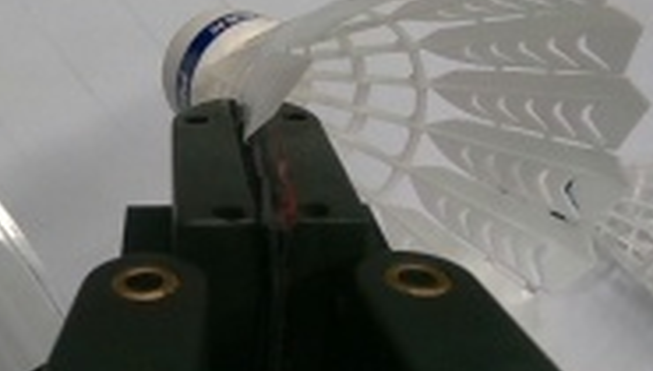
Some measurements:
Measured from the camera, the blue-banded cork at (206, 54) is 14.4 cm away.
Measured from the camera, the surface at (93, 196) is 22.0 cm away.
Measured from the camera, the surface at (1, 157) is 21.6 cm away.
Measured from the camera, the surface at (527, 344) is 7.4 cm away.
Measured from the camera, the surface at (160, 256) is 8.3 cm away.
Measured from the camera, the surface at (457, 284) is 8.3 cm away.
